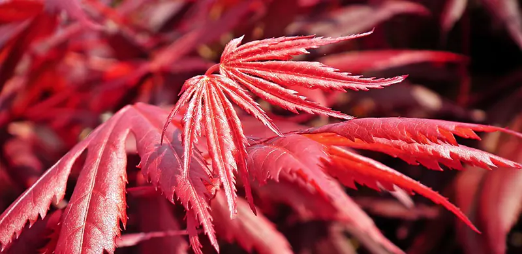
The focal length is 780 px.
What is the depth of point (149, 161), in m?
0.200
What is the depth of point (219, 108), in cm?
19.0
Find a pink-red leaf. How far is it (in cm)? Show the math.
Position in the image: (284, 73)
Endpoints: (222, 60), (402, 79)
Apparent size = sqrt((402 - 222)^2 + (79 - 60)^2) = 181 px
Physical size: about 4.5 cm
Depth = focal length * physical size / apparent size = 780 * 4.5 / 181 = 19.4 cm
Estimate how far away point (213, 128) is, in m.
0.187
